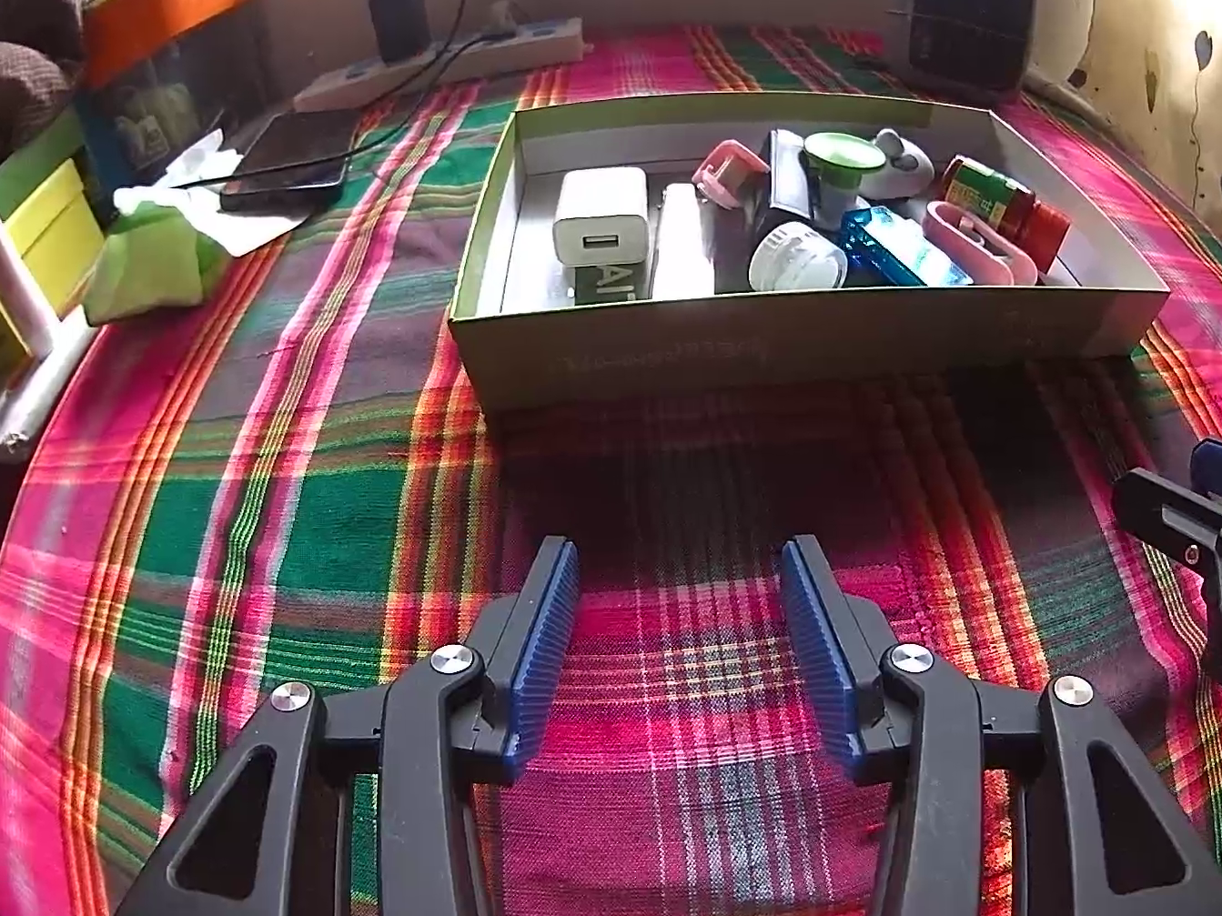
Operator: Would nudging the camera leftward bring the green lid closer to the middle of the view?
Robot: No.
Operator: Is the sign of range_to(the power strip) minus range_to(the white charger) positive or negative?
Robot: Positive.
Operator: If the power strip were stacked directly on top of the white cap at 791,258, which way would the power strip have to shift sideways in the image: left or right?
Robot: Right.
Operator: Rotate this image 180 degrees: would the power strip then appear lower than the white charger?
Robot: Yes.
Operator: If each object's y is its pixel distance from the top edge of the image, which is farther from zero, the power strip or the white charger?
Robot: The white charger.
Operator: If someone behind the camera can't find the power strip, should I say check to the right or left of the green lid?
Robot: Left.
